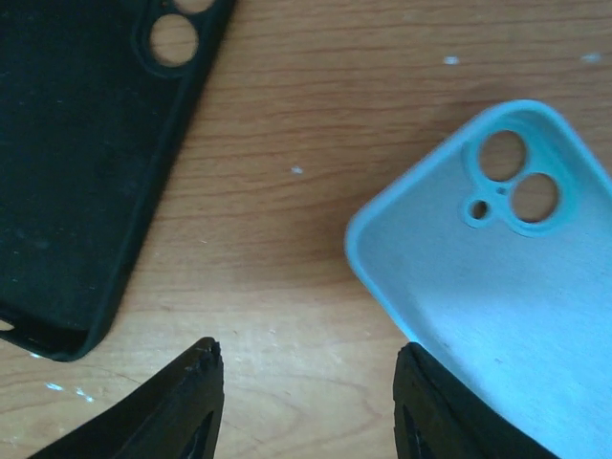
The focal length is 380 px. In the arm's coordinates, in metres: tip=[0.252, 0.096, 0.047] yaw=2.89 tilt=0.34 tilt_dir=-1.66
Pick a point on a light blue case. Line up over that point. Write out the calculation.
Light blue case: at (504, 295)
Spot straight below the gripper: (318, 303)
Offset right in the image ≈ 0.064 m
Offset up in the image ≈ 0.005 m
Image right, in the arm's axes = (cos(yaw), sin(yaw)) = (cos(2.89), sin(2.89)) = (-0.969, 0.249)
Image up, in the arm's axes = (-sin(yaw), cos(yaw)) = (-0.249, -0.969)
Move = offset right × image right + offset up × image up = 0.064 × (-0.969, 0.249) + 0.005 × (-0.249, -0.969) = (-0.063, 0.011) m
Goal = tip + move = (0.252, 0.096) + (-0.063, 0.011) = (0.189, 0.107) m
Length of the move = √((-0.063)² + 0.011²) = 0.064 m
Lined up before the move (within 0.02 m)? 0.064 ≥ 0.02, so no
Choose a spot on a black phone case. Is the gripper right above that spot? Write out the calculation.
Black phone case: at (94, 114)
Spot straight below the gripper: (318, 303)
Offset right in the image ≈ -0.072 m
Offset up in the image ≈ 0.067 m
Image right, in the arm's axes = (cos(yaw), sin(yaw)) = (cos(2.89), sin(2.89)) = (-0.969, 0.249)
Image up, in the arm's axes = (-sin(yaw), cos(yaw)) = (-0.249, -0.969)
Move = offset right × image right + offset up × image up = -0.072 × (-0.969, 0.249) + 0.067 × (-0.249, -0.969) = (0.053, -0.083) m
Goal = tip + move = (0.252, 0.096) + (0.053, -0.083) = (0.305, 0.013) m
Length of the move = √(0.053² + (-0.083)²) = 0.098 m
Lined up (within 0.02 m)? 0.098 ≥ 0.02, so no
